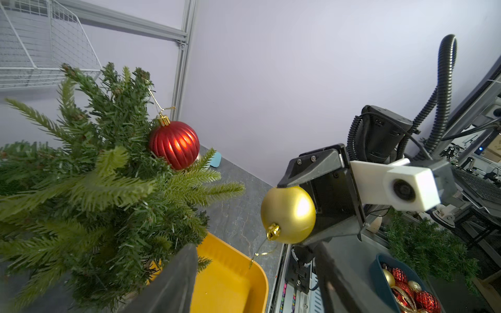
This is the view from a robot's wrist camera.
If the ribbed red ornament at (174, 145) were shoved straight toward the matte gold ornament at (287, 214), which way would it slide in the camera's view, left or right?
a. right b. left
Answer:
a
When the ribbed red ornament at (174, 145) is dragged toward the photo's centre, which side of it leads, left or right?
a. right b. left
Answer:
a
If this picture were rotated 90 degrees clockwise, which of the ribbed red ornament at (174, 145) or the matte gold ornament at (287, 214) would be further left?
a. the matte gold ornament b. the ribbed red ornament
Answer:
a
